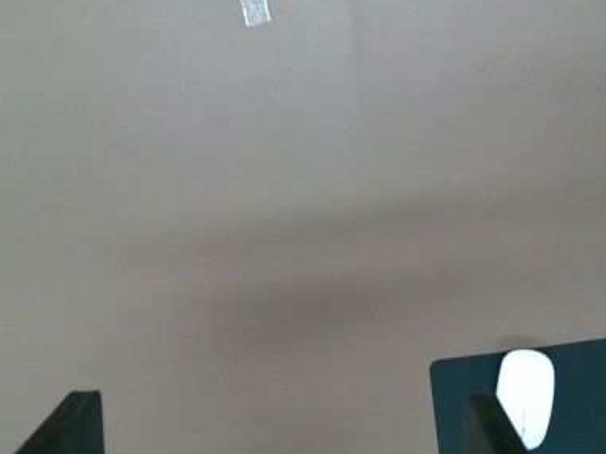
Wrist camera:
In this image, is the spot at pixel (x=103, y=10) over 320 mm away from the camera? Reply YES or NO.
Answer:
YES
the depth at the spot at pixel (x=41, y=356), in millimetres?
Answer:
676
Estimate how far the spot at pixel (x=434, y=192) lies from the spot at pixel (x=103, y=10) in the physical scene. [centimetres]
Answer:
37.3
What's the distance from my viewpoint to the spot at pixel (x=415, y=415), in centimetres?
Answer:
67.2
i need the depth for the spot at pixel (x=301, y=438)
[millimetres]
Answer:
684
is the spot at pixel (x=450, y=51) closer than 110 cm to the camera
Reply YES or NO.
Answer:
YES
